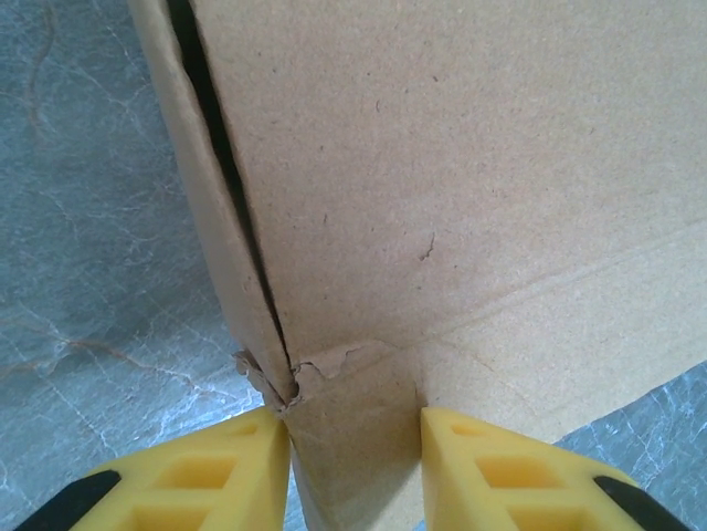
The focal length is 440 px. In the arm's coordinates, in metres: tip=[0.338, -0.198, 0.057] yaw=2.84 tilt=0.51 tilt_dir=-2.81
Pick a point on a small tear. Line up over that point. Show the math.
Small tear: at (261, 378)
Spot straight below the gripper: (353, 427)
Error right in the picture ≈ -0.018 m
Error up in the picture ≈ 0.013 m
Picture right, in the arm's axes = (cos(yaw), sin(yaw)) = (cos(2.84), sin(2.84)) = (-0.955, 0.297)
Picture up, in the arm's axes = (-sin(yaw), cos(yaw)) = (-0.297, -0.955)
Move = error right * picture right + error up * picture up = -0.018 * (-0.955, 0.297) + 0.013 * (-0.297, -0.955) = (0.013, -0.018) m
New position = tip + move = (0.338, -0.198) + (0.013, -0.018) = (0.351, -0.216) m
Length of the move = sqrt(0.013^2 + (-0.018)^2) = 0.022 m
Lined up to begin with (within 0.02 m)? 0.022 >= 0.02, so no
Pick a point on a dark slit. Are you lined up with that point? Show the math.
Dark slit: at (228, 162)
Spot straight below the gripper: (353, 427)
Error right in the picture ≈ -0.023 m
Error up in the picture ≈ 0.056 m
Picture right, in the arm's axes = (cos(yaw), sin(yaw)) = (cos(2.84), sin(2.84)) = (-0.955, 0.297)
Picture up, in the arm's axes = (-sin(yaw), cos(yaw)) = (-0.297, -0.955)
Move = error right * picture right + error up * picture up = -0.023 * (-0.955, 0.297) + 0.056 * (-0.297, -0.955) = (0.005, -0.060) m
New position = tip + move = (0.338, -0.198) + (0.005, -0.060) = (0.343, -0.258) m
Length of the move = sqrt(0.005^2 + (-0.060)^2) = 0.060 m
Lined up (within 0.02 m)? 0.060 >= 0.02, so no
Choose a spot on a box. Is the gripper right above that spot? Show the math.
Box: at (463, 166)
Spot straight below the gripper: (353, 427)
Error right in the picture ≈ 0.023 m
Error up in the picture ≈ 0.055 m
Picture right, in the arm's axes = (cos(yaw), sin(yaw)) = (cos(2.84), sin(2.84)) = (-0.955, 0.297)
Picture up, in the arm's axes = (-sin(yaw), cos(yaw)) = (-0.297, -0.955)
Move = error right * picture right + error up * picture up = 0.023 * (-0.955, 0.297) + 0.055 * (-0.297, -0.955) = (-0.038, -0.046) m
New position = tip + move = (0.338, -0.198) + (-0.038, -0.046) = (0.300, -0.244) m
Length of the move = sqrt((-0.038)^2 + (-0.046)^2) = 0.060 m
Lined up (within 0.02 m)? 0.060 >= 0.02, so no
